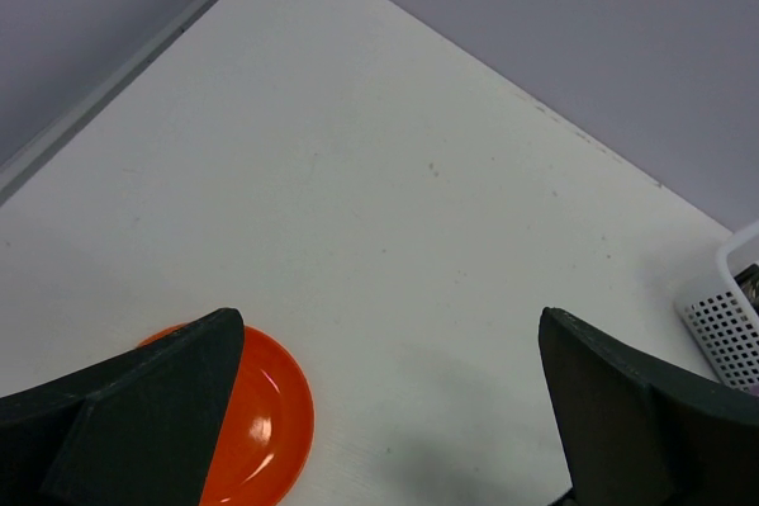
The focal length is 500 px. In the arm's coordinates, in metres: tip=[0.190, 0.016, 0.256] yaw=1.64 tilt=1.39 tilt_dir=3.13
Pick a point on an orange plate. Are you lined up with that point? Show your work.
Orange plate: at (266, 435)
Where the gripper would land if lowered vertically: (256, 442)
Gap right in the picture ≈ 0.007 m
Gap up in the picture ≈ 0.005 m
Picture right, in the arm's axes = (cos(yaw), sin(yaw)) = (cos(1.64), sin(1.64)) = (-0.069, 0.998)
Picture up, in the arm's axes = (-sin(yaw), cos(yaw)) = (-0.998, -0.069)
Move = gap right × picture right + gap up × picture up = 0.007 × (-0.069, 0.998) + 0.005 × (-0.998, -0.069) = (-0.005, 0.007) m
Goal = tip + move = (0.190, 0.016) + (-0.005, 0.007) = (0.185, 0.023) m
Length of the move = √((-0.005)² + 0.007²) = 0.009 m
Lined up (within 0.02 m)? 0.009 < 0.02, so yes
